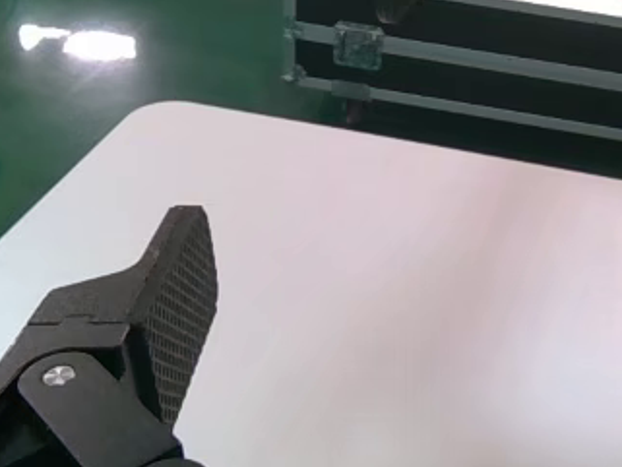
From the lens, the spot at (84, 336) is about 0.12 m away.
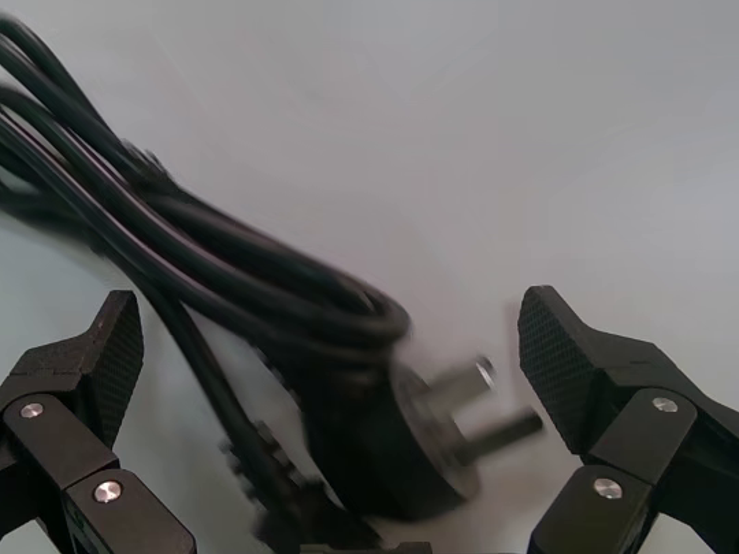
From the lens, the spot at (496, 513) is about 0.16 m away.
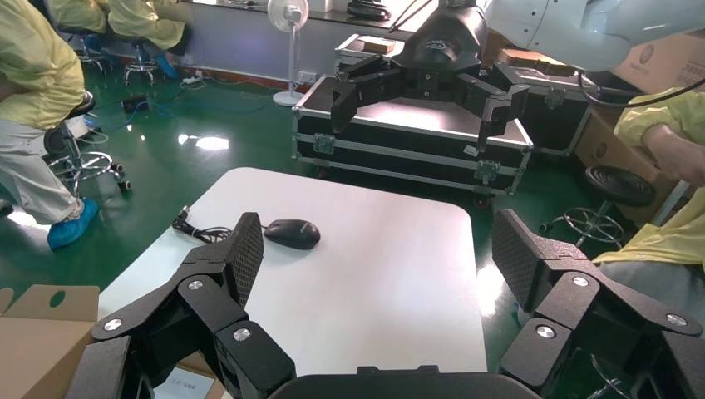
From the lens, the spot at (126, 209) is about 1.96 m away.
